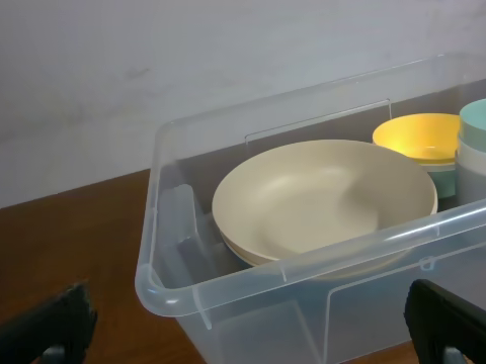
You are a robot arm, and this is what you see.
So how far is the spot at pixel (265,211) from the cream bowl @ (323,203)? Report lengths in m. About 0.065 meters
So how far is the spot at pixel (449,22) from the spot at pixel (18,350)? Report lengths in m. About 0.763 meters
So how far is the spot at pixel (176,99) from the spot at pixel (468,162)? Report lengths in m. About 0.459 meters
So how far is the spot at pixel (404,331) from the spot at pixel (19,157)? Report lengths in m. About 0.638 meters
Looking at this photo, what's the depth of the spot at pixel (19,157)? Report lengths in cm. About 58.5 centimeters
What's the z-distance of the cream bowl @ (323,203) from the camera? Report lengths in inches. About 14.4 inches
